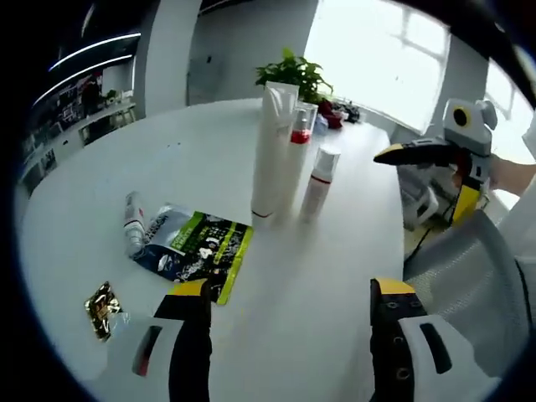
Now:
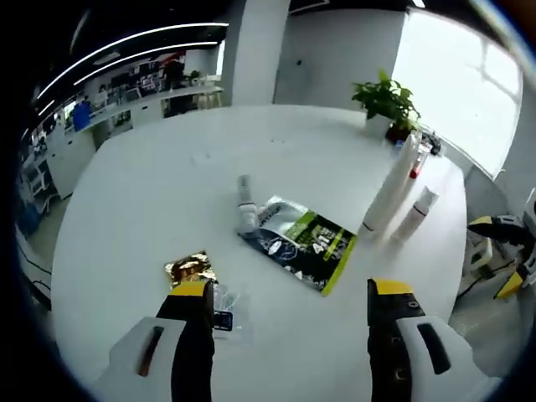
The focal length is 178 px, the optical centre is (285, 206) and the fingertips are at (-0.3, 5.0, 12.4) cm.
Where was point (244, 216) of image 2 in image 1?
[129, 236]
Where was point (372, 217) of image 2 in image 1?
[258, 201]
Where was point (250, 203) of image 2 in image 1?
[133, 220]
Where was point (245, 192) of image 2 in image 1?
[129, 210]
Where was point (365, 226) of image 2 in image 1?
[255, 214]
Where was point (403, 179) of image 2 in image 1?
[279, 146]
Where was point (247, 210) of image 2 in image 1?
[130, 229]
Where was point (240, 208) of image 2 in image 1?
[125, 229]
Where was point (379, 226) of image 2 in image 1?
[274, 209]
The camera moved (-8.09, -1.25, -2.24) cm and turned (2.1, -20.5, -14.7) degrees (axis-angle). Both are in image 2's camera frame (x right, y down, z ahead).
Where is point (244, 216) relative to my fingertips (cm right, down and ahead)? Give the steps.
Same point in image 1: (129, 236)
Lens distortion: too large to triangulate
Estimated depth ≈ 24.3 cm
Right of the camera ≈ -5.7 cm
Down from the camera ≈ 1.5 cm
From the fingertips = (right, down, depth) - fingertips = (-5.7, 1.5, 24.3) - (-0.3, 5.0, 12.4) = (-5.4, -3.5, 11.9) cm
Between the fingers? no
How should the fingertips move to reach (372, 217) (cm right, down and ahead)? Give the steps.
Same point in image 1: (258, 201)
Lens distortion: too large to triangulate
Estimated depth ≈ 23.3 cm
Right of the camera ≈ 12.4 cm
Down from the camera ≈ 1.6 cm
From the fingertips = (right, down, depth) - fingertips = (12.4, 1.6, 23.3) - (-0.3, 5.0, 12.4) = (12.7, -3.4, 10.9) cm
Between the fingers? no
